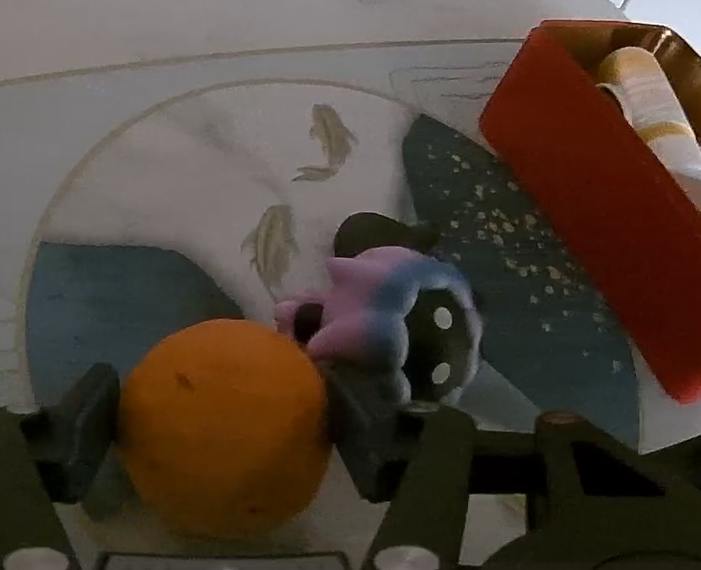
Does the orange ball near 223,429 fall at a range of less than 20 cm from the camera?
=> Yes
